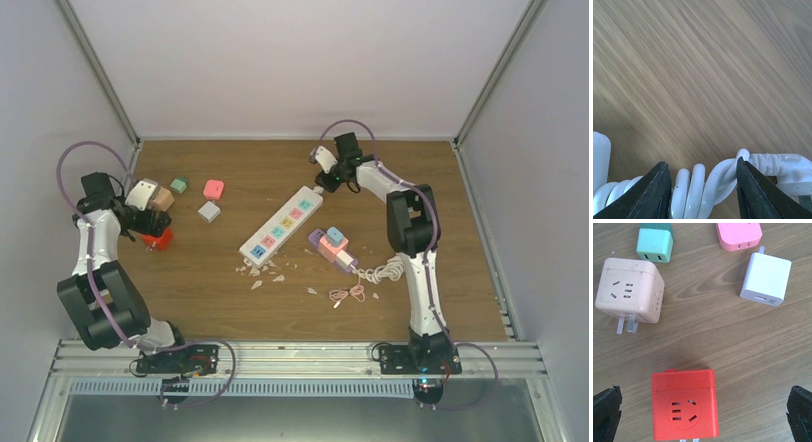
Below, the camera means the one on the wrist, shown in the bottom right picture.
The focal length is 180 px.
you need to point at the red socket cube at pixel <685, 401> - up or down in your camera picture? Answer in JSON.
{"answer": "down"}

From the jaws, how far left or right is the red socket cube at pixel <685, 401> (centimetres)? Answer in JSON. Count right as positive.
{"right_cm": -1.6}

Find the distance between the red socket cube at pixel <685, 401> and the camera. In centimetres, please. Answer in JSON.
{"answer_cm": 15.9}

